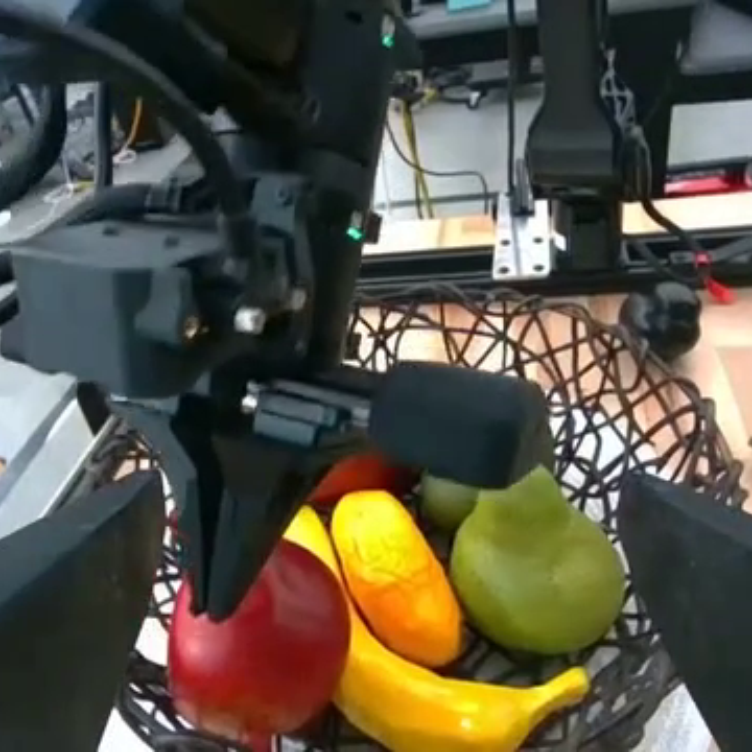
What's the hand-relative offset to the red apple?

1.5 inches left, 4.6 inches down and 4.1 inches forward in the gripper frame.

